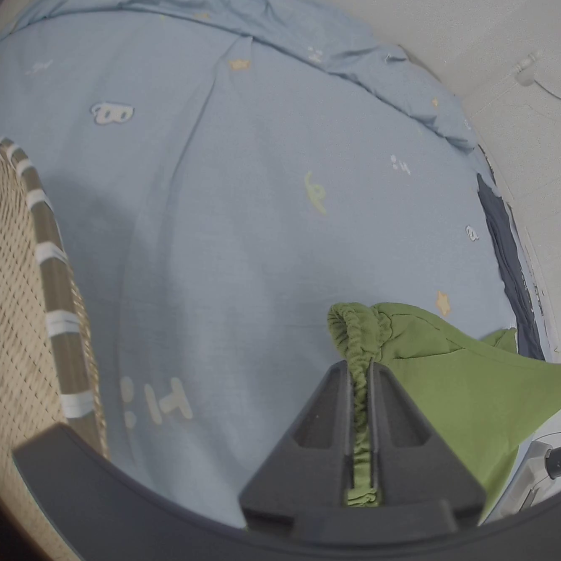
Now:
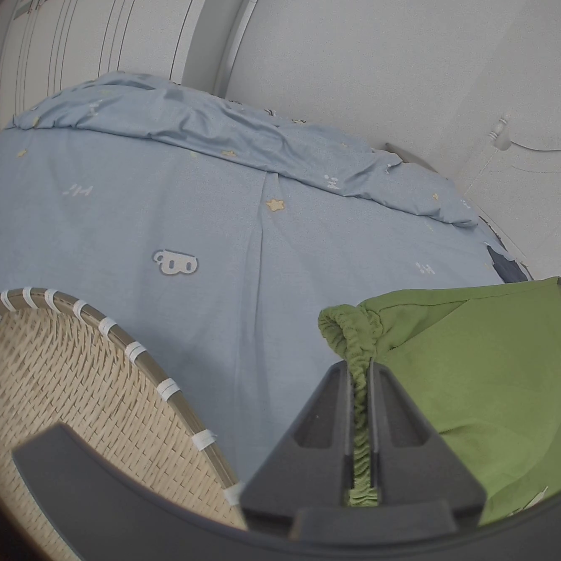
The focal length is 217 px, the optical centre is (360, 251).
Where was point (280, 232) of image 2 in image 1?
[234, 89]
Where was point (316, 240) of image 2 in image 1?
[276, 102]
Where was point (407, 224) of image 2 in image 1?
[394, 119]
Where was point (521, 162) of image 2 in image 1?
[538, 104]
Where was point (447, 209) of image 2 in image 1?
[444, 121]
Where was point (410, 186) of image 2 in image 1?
[408, 83]
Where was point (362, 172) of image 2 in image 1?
[355, 53]
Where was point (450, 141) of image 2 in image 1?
[470, 61]
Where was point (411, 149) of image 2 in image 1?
[425, 59]
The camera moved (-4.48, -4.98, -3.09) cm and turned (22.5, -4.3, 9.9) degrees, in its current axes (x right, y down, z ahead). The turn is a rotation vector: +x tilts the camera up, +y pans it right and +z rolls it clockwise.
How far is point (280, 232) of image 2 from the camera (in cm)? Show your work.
In image 1: (234, 89)
Lens distortion: too large to triangulate
Depth by eye ≈ 30.4 cm
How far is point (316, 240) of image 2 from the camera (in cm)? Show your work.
In image 1: (276, 102)
Lens distortion: too large to triangulate
Depth by eye ≈ 33.2 cm
